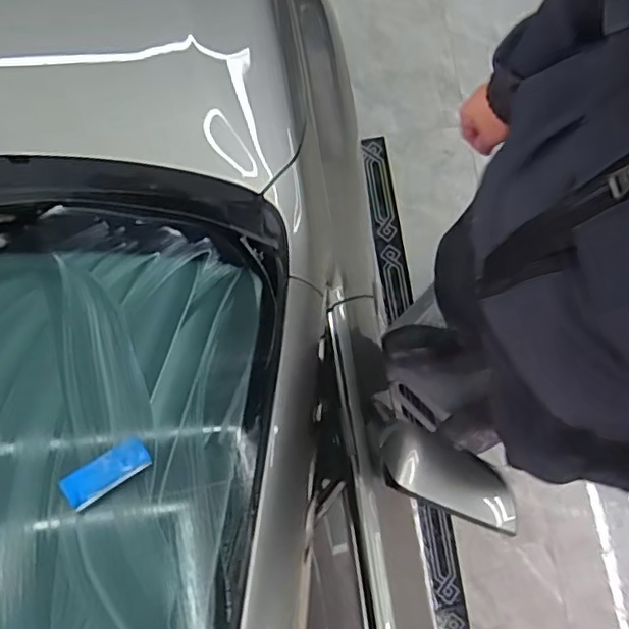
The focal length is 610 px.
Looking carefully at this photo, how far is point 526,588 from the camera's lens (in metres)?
1.840

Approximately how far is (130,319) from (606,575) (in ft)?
5.593

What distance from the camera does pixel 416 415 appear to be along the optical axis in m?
1.686

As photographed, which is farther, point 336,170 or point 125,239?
point 336,170

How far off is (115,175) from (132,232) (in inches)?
5.55

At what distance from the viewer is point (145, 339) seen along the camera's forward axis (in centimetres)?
89.0

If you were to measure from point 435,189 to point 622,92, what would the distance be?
76.23 inches

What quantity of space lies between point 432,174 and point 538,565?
131.7 cm

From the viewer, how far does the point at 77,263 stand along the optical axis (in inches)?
39.05

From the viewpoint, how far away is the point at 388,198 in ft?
6.976

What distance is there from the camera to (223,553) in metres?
0.689

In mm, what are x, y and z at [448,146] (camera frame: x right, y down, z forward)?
(477, -600, 2189)

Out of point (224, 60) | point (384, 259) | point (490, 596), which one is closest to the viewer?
point (490, 596)

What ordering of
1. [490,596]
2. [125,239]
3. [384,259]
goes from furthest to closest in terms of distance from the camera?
[384,259] > [490,596] > [125,239]

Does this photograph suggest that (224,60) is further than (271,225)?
Yes

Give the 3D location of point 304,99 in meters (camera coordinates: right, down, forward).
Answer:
(-0.029, -0.622, 1.775)

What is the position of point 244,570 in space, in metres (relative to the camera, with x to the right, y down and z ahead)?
(-0.079, 0.286, 0.684)

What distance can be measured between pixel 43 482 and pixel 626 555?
173.5 centimetres

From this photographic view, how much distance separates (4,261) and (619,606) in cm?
194.6

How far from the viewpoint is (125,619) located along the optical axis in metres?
0.647

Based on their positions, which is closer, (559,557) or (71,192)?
(71,192)

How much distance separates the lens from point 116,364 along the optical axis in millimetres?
901

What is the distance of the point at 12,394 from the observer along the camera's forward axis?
0.871 metres
